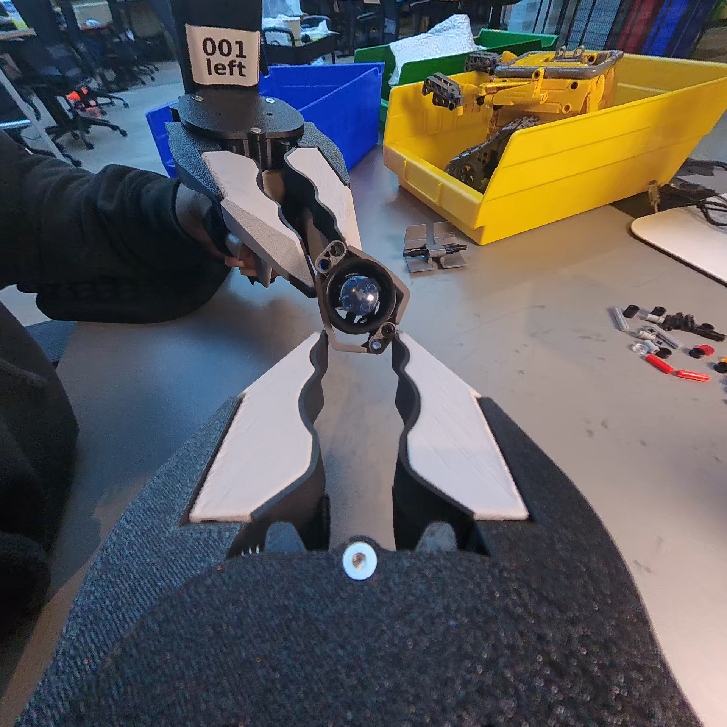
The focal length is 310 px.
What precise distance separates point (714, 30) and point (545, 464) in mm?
6184

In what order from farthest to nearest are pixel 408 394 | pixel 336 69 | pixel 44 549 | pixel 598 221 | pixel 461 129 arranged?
pixel 336 69 > pixel 461 129 > pixel 598 221 > pixel 44 549 > pixel 408 394

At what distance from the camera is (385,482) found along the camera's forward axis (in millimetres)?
177

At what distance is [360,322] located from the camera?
132mm

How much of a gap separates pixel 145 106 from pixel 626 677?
18.635ft

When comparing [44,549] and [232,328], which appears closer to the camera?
[44,549]

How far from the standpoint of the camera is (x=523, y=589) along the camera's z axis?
4.8cm

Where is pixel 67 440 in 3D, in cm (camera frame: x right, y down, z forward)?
(-18.9, 5.0, 19.5)

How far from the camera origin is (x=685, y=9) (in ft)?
9.40

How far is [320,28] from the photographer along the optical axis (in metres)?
1.67

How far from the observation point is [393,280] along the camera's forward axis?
5.06 inches

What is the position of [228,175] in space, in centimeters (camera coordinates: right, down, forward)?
(-6.9, -9.7, 15.7)

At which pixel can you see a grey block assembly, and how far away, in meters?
(360,301), 0.124 meters

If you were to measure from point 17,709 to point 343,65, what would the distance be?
2.363ft

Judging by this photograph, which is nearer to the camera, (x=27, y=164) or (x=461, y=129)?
(x=27, y=164)

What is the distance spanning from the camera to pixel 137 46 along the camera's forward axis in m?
4.36

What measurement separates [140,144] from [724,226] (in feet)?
13.84

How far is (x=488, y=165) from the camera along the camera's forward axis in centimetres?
36.4

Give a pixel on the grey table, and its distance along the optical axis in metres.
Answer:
(511, 314), 0.254 metres
